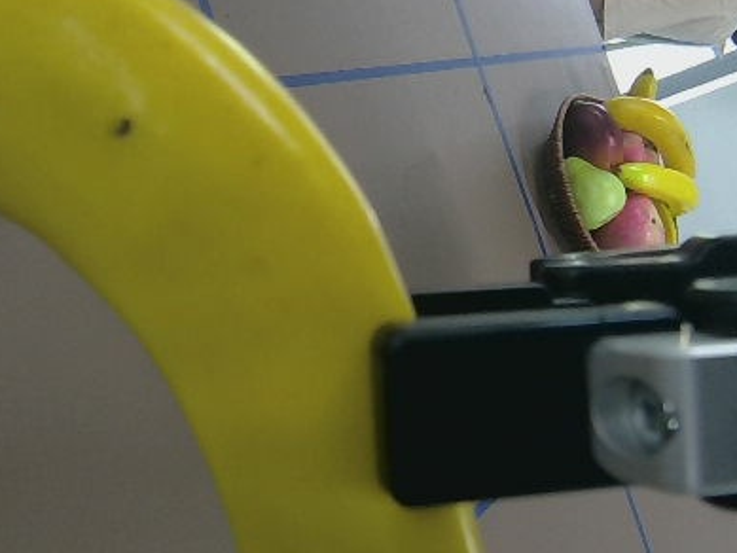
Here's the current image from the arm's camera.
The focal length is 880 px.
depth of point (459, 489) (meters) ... 0.11
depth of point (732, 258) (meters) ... 0.14
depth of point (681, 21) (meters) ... 1.77
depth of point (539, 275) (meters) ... 0.16
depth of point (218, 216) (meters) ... 0.11
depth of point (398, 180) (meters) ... 0.80
